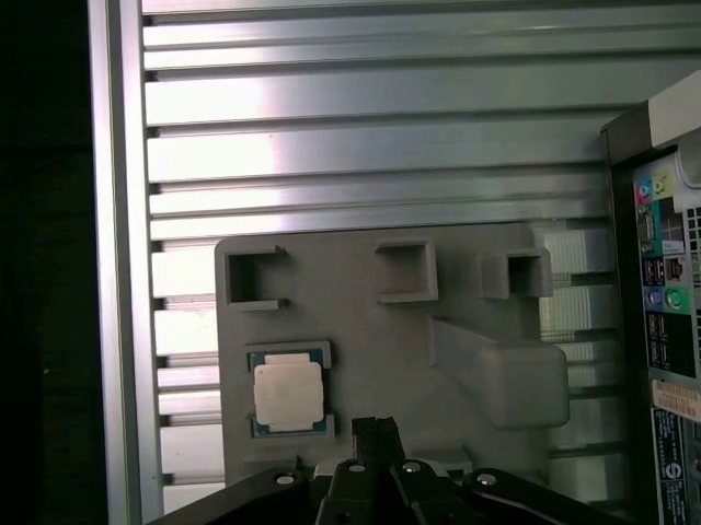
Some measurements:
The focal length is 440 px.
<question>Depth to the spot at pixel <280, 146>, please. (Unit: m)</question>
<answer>About 0.302 m</answer>
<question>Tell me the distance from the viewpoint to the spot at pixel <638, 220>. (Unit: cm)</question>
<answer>About 28.3 cm</answer>
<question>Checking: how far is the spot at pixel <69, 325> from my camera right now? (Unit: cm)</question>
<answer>About 112.0 cm</answer>
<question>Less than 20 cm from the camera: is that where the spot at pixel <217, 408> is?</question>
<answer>No</answer>
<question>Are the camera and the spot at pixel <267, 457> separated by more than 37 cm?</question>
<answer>No</answer>
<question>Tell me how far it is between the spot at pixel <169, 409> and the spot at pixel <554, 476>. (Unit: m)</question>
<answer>About 0.269 m</answer>
